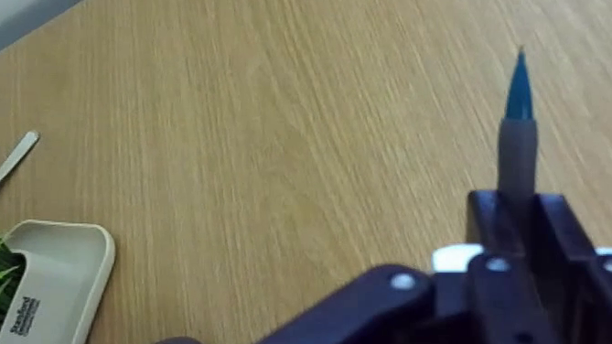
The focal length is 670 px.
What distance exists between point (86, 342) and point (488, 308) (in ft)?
1.34

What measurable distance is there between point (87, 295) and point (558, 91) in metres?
0.33

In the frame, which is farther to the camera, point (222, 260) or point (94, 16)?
point (94, 16)

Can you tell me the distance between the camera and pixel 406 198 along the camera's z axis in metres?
0.38

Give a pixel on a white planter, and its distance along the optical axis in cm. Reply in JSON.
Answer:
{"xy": [18, 337], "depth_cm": 45.3}

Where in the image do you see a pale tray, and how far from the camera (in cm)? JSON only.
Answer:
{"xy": [76, 260], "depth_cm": 49.9}

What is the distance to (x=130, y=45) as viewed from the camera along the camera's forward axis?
57.6 cm

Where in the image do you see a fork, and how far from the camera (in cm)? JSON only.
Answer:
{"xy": [7, 164], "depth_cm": 59.4}

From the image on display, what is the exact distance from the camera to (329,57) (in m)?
0.45

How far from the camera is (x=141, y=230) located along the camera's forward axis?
0.48m

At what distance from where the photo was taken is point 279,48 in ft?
1.58

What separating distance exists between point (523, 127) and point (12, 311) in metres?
0.39

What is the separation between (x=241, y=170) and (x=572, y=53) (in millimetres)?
220

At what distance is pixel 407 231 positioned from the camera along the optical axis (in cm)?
36.7

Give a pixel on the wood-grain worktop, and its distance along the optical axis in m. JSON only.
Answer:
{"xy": [291, 80], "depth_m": 0.462}

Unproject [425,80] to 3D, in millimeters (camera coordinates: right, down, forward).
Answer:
(73, -56, 403)

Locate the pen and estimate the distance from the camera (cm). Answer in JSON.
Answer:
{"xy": [518, 149], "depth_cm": 15.2}

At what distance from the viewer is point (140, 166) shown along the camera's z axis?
504 millimetres

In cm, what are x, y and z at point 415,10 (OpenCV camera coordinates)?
(7.1, -10.5, 42.9)

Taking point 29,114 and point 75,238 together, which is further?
point 29,114

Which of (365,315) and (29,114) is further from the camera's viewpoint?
(29,114)

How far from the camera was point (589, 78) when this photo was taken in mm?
346
